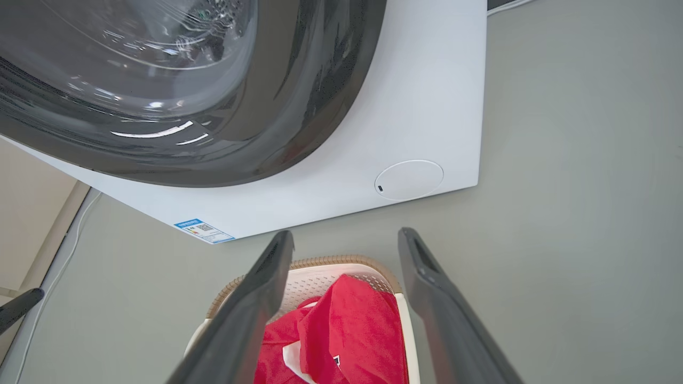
Q: Is the spot at pixel 322,350 or is the spot at pixel 380,361 the farther one from the camera? Tell me briefly.
A: The spot at pixel 322,350.
Q: Please identify which of the spot at pixel 308,220 and the spot at pixel 296,351 is nearest the camera. Answer in a sentence.
A: The spot at pixel 296,351 is closer.
Q: Work out how far the spot at pixel 387,325 is from the camera's viewpoint. Tell me briefly.
A: About 30.7 centimetres.
Q: Is the spot at pixel 391,246 nearer to the point the photo was taken from than the spot at pixel 511,351?
A: No.
